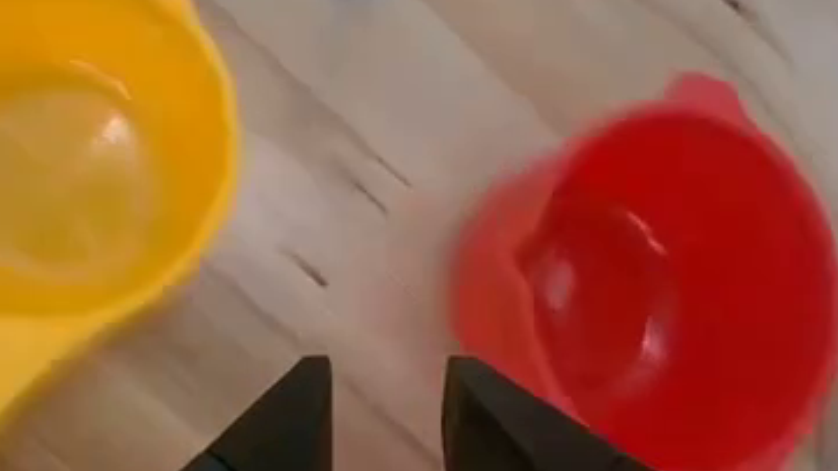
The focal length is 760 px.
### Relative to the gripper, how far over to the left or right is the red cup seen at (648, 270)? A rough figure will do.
Right by 8 cm.

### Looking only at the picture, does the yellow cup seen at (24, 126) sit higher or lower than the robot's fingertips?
Higher.

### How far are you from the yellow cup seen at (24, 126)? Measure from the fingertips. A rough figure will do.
12 cm.

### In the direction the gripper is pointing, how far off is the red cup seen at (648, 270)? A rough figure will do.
10 cm.

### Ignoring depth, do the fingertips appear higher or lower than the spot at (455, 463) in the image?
Higher.

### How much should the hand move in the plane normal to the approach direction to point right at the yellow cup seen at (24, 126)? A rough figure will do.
Left by 8 cm, then up by 2 cm.

